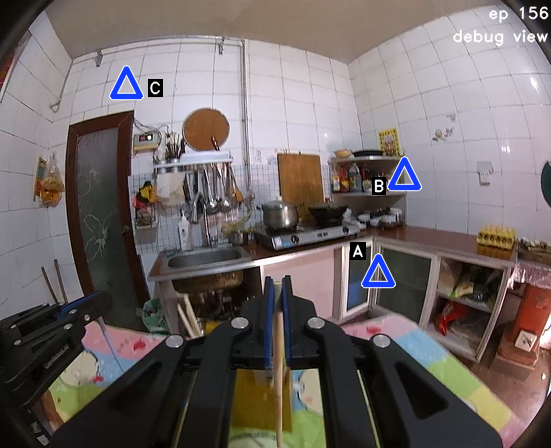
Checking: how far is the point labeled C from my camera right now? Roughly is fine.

About 4 ft.

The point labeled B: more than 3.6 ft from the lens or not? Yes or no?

Yes.

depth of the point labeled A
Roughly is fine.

About 5 ft.

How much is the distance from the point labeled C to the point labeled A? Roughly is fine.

About 8 ft.

